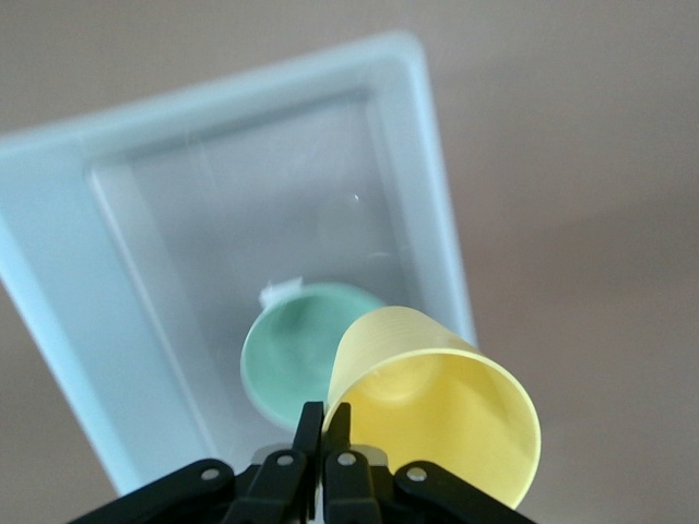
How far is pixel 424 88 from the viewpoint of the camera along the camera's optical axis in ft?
1.031

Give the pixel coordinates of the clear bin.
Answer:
[66,296]

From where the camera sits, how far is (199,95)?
30.3 cm

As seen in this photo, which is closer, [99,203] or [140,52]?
[140,52]

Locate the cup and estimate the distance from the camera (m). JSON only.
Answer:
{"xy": [437, 419], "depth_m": 0.209}

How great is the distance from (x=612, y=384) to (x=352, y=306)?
0.874 feet

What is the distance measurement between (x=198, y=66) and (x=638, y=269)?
0.396 metres

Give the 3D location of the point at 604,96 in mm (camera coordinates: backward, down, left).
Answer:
(-326, -132, -196)

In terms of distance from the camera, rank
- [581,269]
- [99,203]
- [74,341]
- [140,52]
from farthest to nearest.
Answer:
[581,269] → [74,341] → [99,203] → [140,52]

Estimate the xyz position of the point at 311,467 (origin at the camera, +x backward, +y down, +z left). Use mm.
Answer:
(-126, 60, 12)

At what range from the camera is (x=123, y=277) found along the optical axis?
0.333 meters

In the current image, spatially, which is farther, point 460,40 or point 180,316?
point 180,316

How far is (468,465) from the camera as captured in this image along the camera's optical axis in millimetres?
178

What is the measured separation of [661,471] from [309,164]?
474 mm

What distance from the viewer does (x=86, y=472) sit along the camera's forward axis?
38.2 centimetres

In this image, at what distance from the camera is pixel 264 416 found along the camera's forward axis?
0.379 metres

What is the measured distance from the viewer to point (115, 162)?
0.309 m

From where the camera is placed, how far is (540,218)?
350 mm

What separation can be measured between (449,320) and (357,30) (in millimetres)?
240
